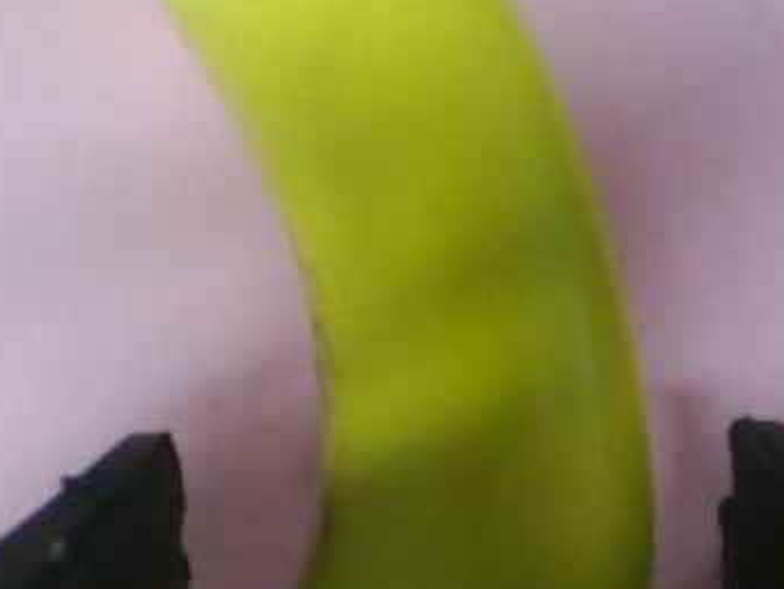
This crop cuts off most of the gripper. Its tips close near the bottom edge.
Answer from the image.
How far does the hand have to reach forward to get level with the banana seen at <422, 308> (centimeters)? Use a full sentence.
In the pointing direction, the distance still to close between the jaws and the banana seen at <422, 308> is 3 cm.

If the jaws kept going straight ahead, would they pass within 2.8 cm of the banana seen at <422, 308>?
Yes

